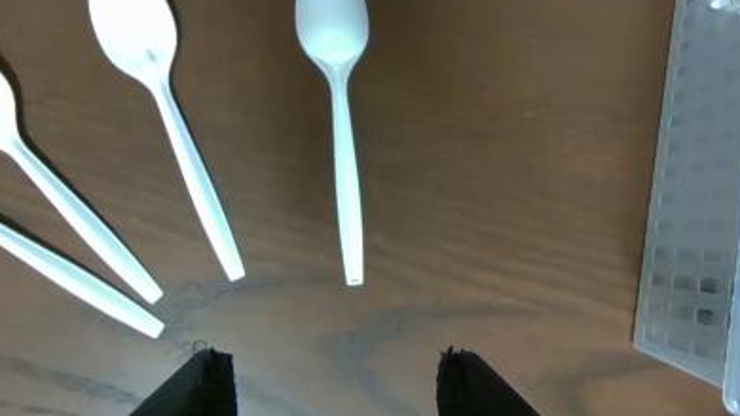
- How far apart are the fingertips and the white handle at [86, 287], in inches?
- 9.1 in
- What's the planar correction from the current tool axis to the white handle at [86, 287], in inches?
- 4.6 in to the left, 4.3 in down
